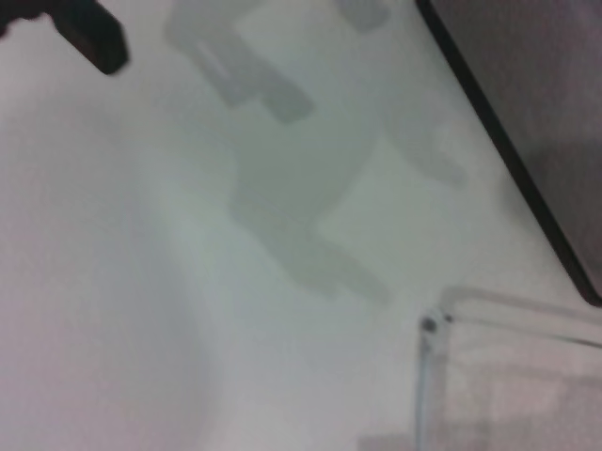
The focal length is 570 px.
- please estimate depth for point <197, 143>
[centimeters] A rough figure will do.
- 27 cm
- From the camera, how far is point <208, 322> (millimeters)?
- 251 mm
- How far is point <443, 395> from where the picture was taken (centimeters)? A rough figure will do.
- 24 cm
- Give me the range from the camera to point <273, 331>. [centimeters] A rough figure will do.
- 25 cm
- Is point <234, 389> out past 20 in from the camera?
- Nope
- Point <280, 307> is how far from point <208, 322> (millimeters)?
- 33 mm
